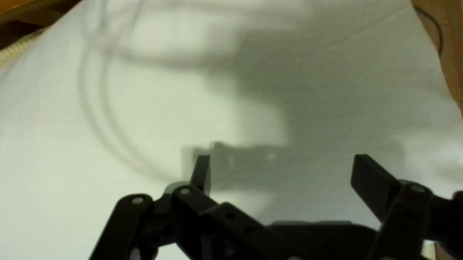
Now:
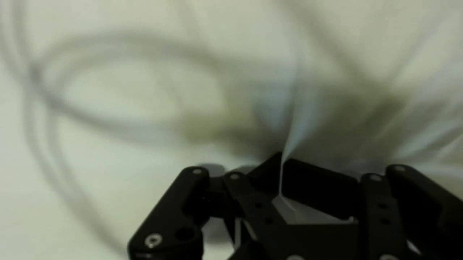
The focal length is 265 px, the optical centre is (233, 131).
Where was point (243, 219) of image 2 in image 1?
on the gripper
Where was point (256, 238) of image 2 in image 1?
on the gripper
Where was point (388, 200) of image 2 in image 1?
on the gripper
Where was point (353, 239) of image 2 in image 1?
on the gripper
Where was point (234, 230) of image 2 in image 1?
on the gripper
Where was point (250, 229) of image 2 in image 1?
on the gripper
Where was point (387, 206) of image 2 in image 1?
on the gripper
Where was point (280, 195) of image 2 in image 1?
on the gripper
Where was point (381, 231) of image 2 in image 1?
on the gripper
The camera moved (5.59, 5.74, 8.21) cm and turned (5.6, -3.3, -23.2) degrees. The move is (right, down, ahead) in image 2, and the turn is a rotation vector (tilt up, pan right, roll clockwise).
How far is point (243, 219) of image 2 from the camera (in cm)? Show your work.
In image 1: it moves with the camera, so can't triangulate
Depth ≈ 9.4 cm
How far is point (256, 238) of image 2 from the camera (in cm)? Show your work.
In image 1: it moves with the camera, so can't triangulate
Depth ≈ 8.3 cm
